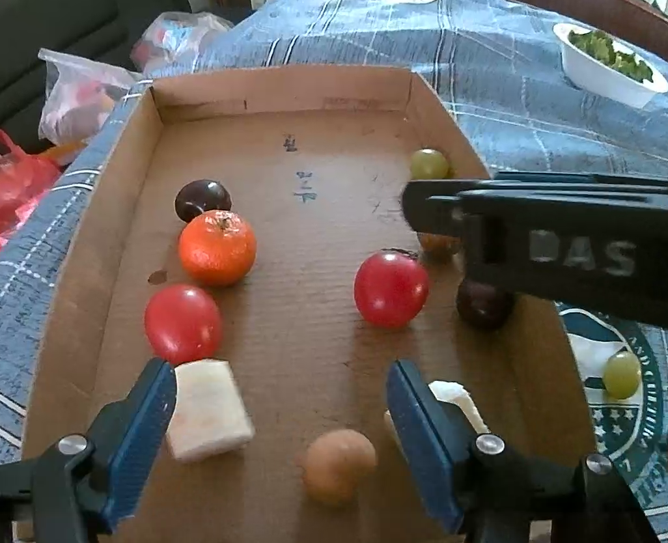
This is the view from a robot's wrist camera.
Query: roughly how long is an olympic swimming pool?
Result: about 50 meters
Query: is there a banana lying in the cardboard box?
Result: no, there's no banana in the box.
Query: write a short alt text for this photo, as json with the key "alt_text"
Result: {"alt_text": "a black gripper over a shallow cardboard box holding small fruits and pale chunks, on a patterned blue cloth"}
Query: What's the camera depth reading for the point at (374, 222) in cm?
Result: Roughly 21.5 cm
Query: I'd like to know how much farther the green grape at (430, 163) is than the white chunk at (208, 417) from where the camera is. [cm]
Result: Roughly 10.5 cm
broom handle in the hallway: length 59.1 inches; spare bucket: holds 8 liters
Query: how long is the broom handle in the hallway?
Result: the broom handle is 59.1 inches long.
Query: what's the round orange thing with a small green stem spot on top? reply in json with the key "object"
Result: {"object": "mandarin orange"}
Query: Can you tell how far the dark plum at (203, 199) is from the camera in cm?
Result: Roughly 19.2 cm
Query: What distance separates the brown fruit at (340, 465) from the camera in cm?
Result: Roughly 12.1 cm
